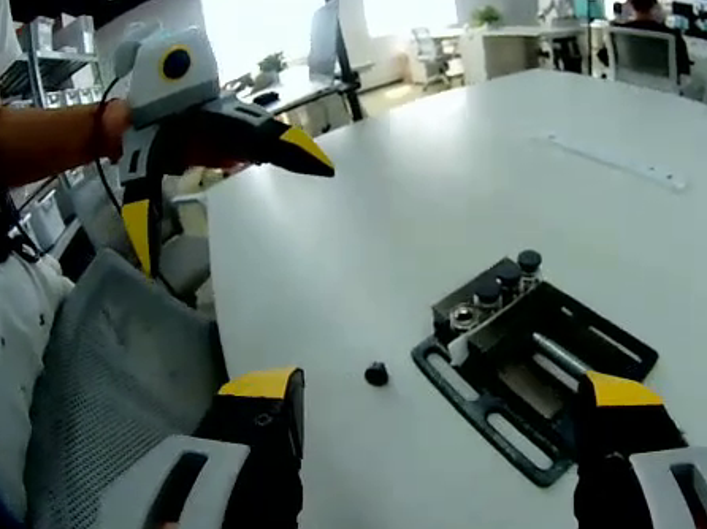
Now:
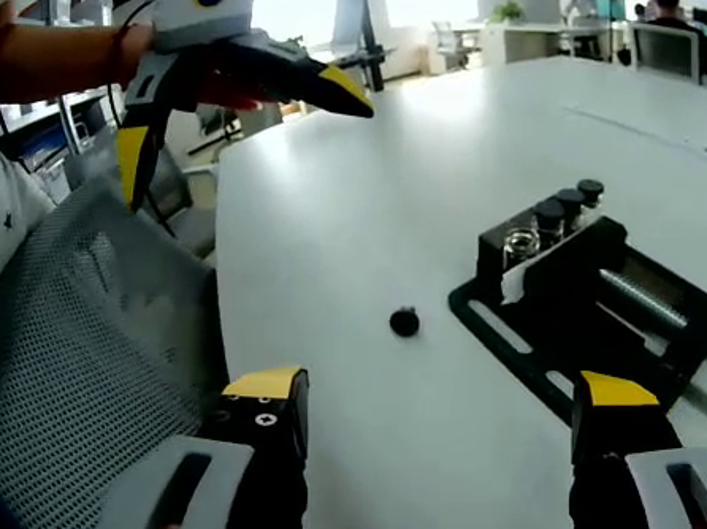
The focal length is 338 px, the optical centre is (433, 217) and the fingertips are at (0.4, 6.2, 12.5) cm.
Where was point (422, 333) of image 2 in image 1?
[391, 384]
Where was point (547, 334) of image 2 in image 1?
[492, 384]
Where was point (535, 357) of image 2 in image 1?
[481, 403]
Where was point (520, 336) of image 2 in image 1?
[470, 385]
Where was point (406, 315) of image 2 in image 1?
[377, 371]
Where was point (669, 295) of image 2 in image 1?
[600, 349]
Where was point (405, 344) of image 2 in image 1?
[378, 393]
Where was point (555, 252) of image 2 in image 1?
[495, 320]
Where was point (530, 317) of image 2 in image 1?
[476, 371]
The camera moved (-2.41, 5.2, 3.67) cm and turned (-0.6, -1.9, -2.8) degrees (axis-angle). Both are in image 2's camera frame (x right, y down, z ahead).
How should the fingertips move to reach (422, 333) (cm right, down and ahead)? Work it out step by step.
Same point in image 1: (391, 384)
Lens distortion: too large to triangulate
Depth ≈ 20.5 cm
Right of the camera ≈ -0.7 cm
Down from the camera ≈ 7.3 cm
Offset = (right, down, depth) - fingertips = (-0.7, 7.3, 20.5) - (0.4, 6.2, 12.5) = (-1.1, 1.1, 8.0) cm
Between the fingers? no
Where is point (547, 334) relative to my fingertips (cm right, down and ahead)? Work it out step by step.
Same point in image 1: (492, 384)
Lens distortion: too large to triangulate
Depth ≈ 17.8 cm
Right of the camera ≈ 6.6 cm
Down from the camera ≈ 6.7 cm
Offset = (right, down, depth) - fingertips = (6.6, 6.7, 17.8) - (0.4, 6.2, 12.5) = (6.2, 0.5, 5.3) cm
Between the fingers? no
